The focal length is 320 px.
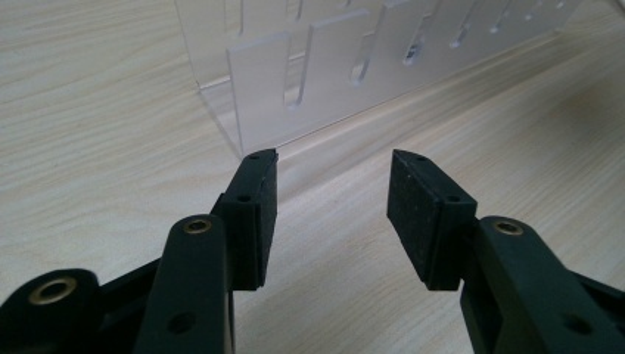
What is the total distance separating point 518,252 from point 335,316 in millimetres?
84

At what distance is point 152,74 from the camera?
202 mm

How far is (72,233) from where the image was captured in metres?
0.14

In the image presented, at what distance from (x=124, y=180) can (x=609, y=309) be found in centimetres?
18.0

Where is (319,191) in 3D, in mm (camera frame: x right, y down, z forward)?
(4, 7, 164)

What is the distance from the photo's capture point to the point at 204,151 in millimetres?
171

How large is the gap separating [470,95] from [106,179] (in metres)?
0.23

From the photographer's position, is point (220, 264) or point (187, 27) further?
point (187, 27)

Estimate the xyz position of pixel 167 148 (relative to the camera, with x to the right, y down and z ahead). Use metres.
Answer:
(-0.077, -0.015, 0.170)

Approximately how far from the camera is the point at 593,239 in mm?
162

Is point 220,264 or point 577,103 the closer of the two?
point 220,264

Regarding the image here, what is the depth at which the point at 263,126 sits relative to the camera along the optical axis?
153mm

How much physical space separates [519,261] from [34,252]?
0.571ft

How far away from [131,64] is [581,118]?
30.1 cm

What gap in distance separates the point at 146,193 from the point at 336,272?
9.8 centimetres

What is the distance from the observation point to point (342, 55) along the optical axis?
0.481 ft

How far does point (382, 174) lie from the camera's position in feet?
0.57

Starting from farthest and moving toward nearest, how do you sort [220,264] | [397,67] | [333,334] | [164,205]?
[397,67] > [164,205] > [333,334] > [220,264]

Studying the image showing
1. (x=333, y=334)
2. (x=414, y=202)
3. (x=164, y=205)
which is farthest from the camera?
(x=164, y=205)

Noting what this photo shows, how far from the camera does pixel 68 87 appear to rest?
0.620 feet

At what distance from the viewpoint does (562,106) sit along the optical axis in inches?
8.62

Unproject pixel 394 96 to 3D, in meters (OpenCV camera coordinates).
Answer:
(0.053, -0.051, 0.204)
